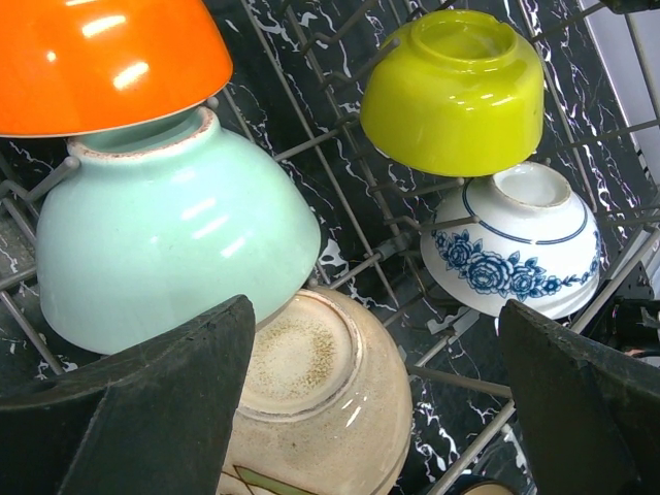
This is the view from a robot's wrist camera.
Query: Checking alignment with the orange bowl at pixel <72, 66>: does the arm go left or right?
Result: Left.
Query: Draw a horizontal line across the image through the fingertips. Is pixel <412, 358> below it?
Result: Yes.
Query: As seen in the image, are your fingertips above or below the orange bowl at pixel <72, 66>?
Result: Below.
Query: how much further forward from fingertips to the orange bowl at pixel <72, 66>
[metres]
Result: 0.059 m.
